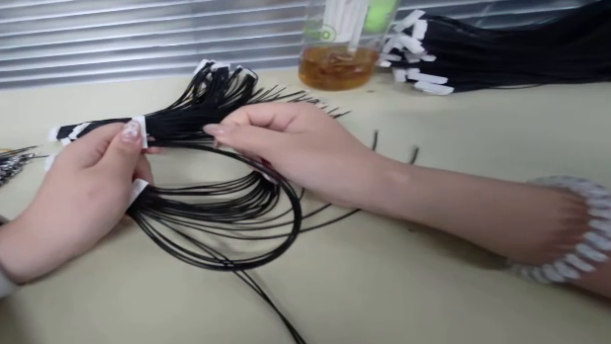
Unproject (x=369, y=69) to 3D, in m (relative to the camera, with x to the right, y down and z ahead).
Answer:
(0.065, -0.143, 0.371)

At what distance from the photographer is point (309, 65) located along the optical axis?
0.37 meters

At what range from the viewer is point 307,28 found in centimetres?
33.5

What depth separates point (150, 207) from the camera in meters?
0.19

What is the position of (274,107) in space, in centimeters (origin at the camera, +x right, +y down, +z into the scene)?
(-1.7, -5.4, 21.4)

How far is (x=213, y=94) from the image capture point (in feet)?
1.08

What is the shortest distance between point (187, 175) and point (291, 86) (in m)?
0.20

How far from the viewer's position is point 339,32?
13.02 inches

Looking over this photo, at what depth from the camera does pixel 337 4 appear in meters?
0.31

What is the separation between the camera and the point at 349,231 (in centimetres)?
23.2

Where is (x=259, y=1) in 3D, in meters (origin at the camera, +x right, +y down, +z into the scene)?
(-0.057, -0.347, 0.468)

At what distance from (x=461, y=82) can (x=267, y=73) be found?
0.643 ft

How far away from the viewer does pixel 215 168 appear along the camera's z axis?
0.883ft

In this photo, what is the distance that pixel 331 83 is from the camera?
1.251 ft
